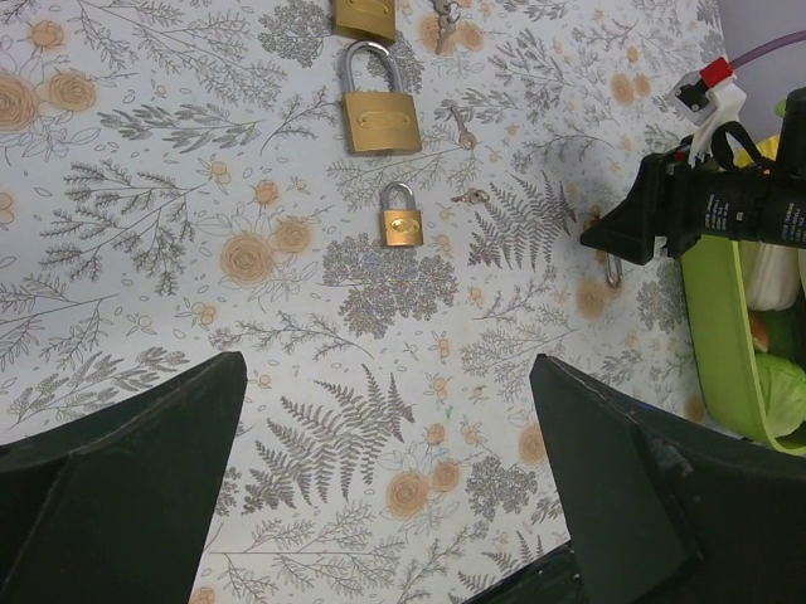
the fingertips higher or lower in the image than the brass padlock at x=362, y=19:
lower
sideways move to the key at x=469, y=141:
right 7.3 centimeters
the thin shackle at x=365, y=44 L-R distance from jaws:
left 2.5 centimeters
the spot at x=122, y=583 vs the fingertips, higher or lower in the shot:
lower
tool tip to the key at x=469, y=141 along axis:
35.0 centimeters
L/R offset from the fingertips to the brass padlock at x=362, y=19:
left 2.8 centimeters
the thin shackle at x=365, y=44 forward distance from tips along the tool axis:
36.9 centimeters
